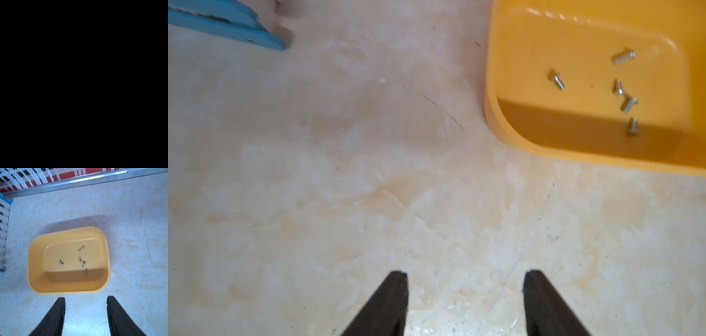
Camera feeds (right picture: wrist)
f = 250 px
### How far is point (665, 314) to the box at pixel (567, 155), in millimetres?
Approximately 202 mm.

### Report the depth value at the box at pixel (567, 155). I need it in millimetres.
Approximately 172 mm.

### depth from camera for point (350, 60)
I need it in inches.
Approximately 9.3 in.

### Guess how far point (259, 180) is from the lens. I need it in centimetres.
Approximately 22.9 cm.

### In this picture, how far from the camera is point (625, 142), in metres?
Approximately 0.238 m.

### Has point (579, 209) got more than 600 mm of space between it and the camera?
No.

